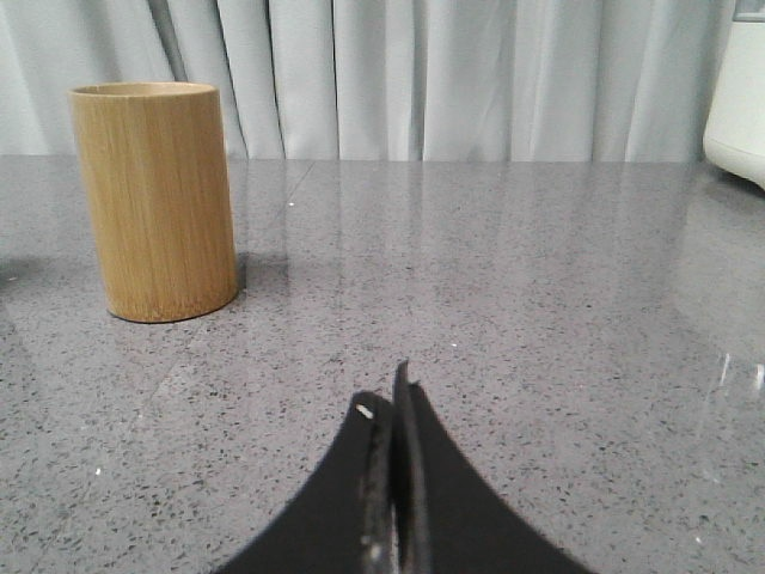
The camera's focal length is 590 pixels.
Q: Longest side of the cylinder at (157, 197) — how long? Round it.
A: 0.15 metres
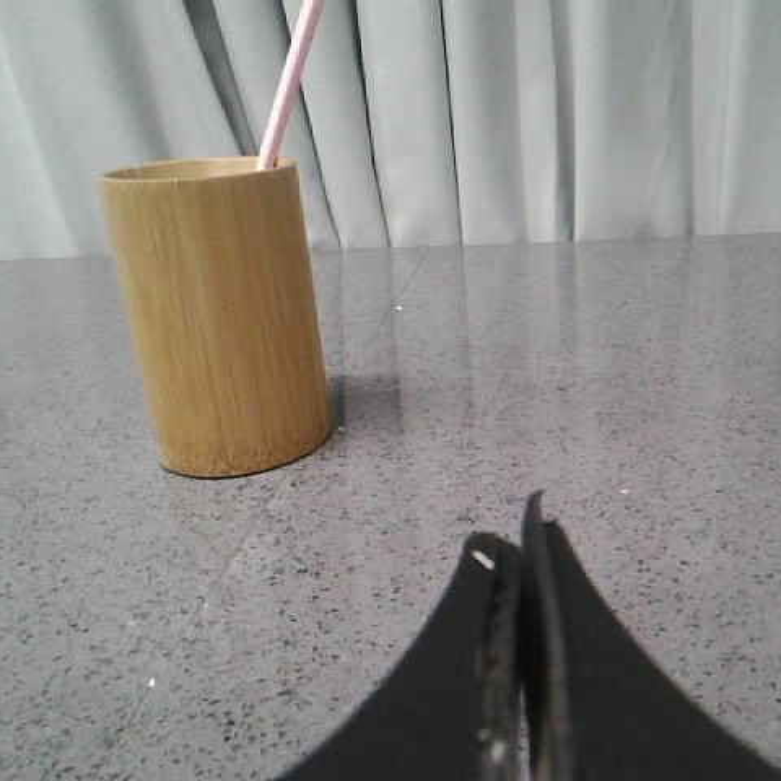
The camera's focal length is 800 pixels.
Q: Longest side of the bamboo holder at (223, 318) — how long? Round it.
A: 0.15 metres
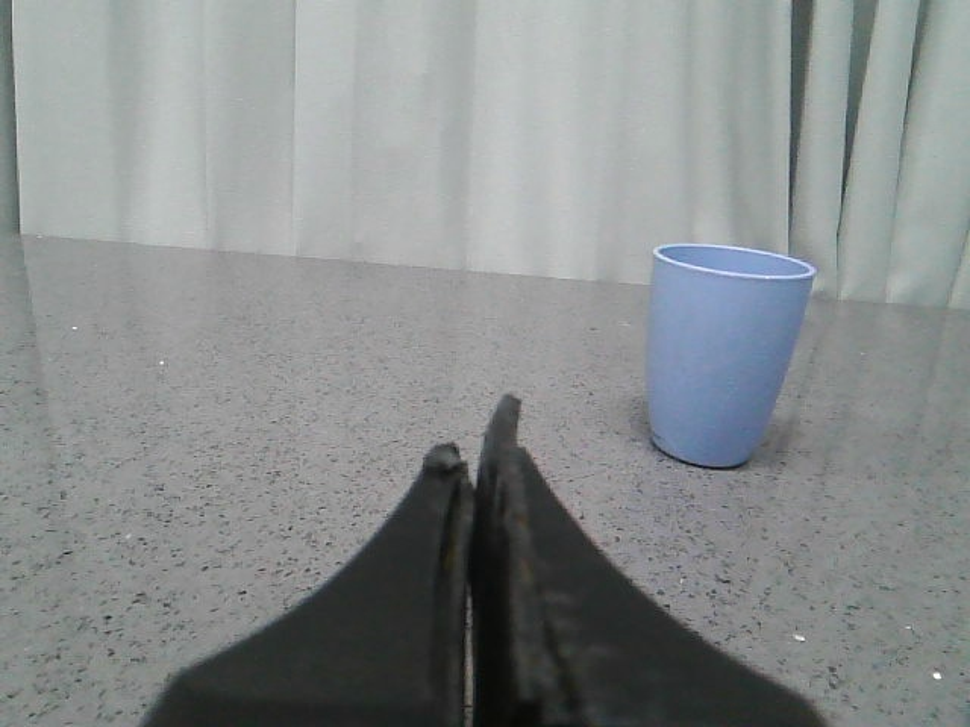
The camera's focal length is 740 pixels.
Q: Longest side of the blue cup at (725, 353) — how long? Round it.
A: 0.12 metres
